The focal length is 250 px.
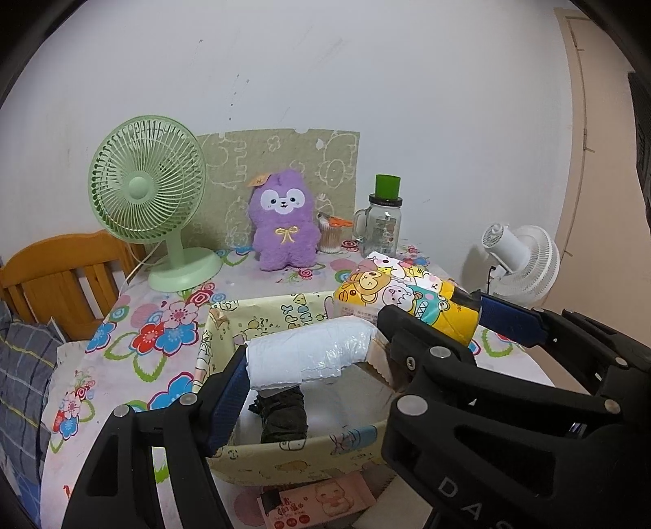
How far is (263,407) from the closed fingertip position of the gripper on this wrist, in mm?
122

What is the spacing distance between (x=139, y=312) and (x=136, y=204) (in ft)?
0.619

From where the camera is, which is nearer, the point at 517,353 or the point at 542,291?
the point at 517,353

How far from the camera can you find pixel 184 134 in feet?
0.907

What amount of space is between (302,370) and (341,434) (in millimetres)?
69

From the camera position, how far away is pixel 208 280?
0.455m

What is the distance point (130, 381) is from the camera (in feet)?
0.760

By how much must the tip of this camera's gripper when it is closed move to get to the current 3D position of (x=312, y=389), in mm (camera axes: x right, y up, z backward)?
(-17, -77, -122)

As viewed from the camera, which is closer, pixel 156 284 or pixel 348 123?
pixel 156 284

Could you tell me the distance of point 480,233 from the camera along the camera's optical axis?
0.753m

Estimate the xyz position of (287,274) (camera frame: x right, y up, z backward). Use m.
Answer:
(-0.080, 0.019, -0.483)

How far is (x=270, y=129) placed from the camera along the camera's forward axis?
471mm

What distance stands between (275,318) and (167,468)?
20.0cm

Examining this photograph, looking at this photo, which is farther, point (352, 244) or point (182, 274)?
point (352, 244)

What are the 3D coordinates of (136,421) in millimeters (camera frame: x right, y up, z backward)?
(-65, -46, -56)

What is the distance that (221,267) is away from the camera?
1.631 feet

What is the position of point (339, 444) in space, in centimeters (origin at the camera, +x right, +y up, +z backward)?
(0.6, -9.1, -12.1)

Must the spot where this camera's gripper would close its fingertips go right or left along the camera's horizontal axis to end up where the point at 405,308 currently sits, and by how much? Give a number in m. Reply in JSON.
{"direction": "right", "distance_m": 0.035}

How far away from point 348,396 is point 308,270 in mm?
299

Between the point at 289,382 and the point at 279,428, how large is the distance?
134 mm

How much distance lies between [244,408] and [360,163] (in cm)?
56.3

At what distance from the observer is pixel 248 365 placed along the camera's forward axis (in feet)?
0.291

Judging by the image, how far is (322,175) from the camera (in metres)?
0.555

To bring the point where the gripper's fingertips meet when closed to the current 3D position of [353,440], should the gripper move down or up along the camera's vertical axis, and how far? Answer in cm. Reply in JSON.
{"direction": "down", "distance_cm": 5.5}

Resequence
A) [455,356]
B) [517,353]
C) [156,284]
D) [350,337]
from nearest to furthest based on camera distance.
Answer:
1. [455,356]
2. [350,337]
3. [517,353]
4. [156,284]

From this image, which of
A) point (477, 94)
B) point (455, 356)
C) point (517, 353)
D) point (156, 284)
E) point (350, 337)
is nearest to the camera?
point (455, 356)

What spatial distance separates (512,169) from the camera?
2.118 ft
